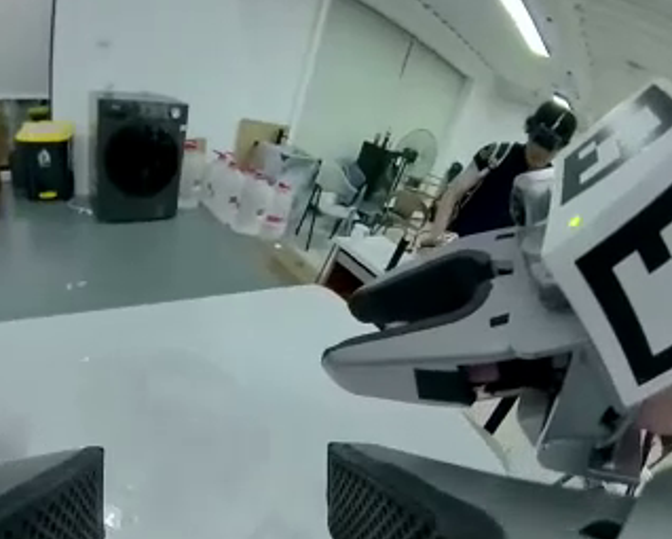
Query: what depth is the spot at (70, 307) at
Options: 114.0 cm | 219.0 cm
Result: 114.0 cm
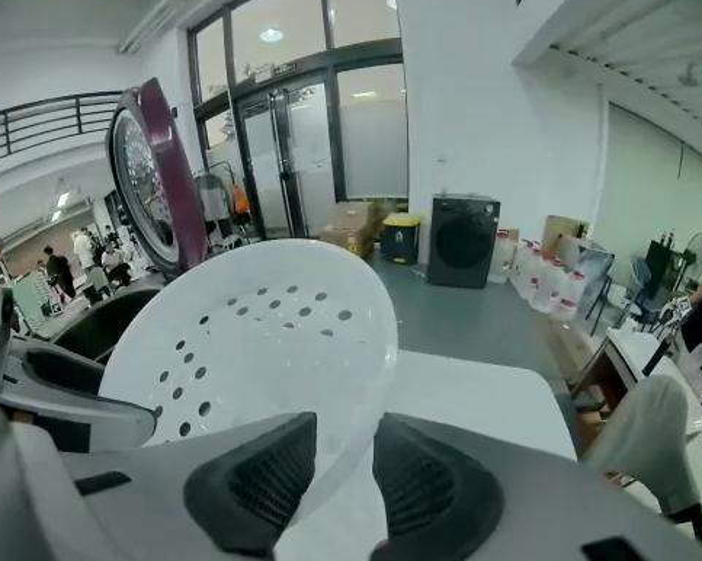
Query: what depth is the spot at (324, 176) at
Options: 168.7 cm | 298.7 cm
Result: 298.7 cm
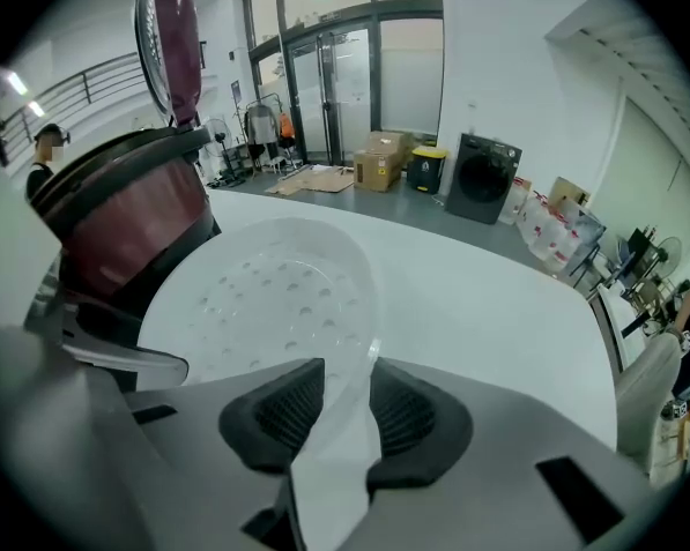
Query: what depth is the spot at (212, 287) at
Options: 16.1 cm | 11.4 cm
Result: 16.1 cm
